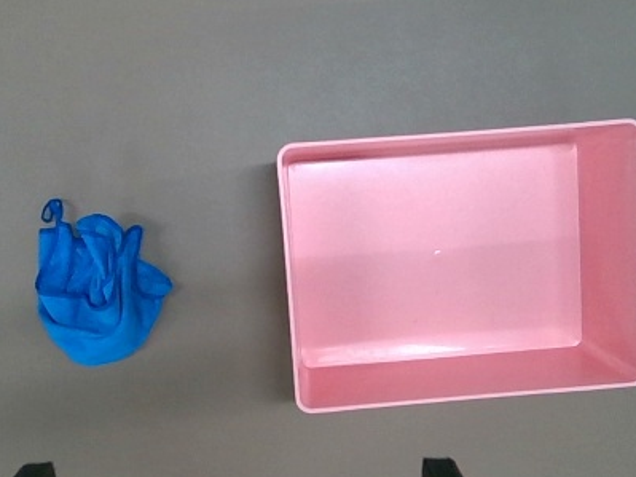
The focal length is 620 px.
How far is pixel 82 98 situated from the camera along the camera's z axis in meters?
0.606

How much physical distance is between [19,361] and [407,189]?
442mm

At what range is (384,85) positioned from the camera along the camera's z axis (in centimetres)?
62.5

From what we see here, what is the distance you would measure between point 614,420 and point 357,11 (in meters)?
0.508

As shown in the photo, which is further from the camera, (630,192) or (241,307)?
(241,307)

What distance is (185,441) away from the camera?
25.50 inches

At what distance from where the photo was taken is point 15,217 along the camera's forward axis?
2.013 ft

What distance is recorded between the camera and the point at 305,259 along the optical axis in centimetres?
63.7

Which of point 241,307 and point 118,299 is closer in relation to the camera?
point 118,299

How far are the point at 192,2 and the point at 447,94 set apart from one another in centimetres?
27.0

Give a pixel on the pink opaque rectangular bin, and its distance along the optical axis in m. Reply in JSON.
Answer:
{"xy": [461, 388], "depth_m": 0.582}

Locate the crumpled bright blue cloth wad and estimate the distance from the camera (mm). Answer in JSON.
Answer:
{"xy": [98, 289], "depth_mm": 592}

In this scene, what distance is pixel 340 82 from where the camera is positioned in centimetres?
62.1

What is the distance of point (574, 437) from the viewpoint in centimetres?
67.5

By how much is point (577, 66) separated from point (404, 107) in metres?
0.180

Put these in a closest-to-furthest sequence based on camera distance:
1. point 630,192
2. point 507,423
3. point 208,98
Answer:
point 630,192 < point 208,98 < point 507,423

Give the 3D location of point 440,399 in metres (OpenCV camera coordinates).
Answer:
(0.110, 0.146, 0.562)

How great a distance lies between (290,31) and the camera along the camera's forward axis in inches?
24.15

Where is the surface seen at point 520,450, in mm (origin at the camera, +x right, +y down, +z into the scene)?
(217, 229, 672)
